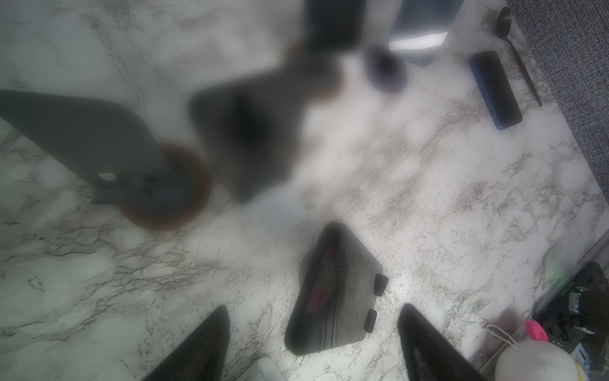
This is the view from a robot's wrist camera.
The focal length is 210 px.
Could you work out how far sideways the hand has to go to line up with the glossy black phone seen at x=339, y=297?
Right: 19mm
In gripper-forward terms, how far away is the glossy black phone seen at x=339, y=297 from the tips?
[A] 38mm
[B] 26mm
A
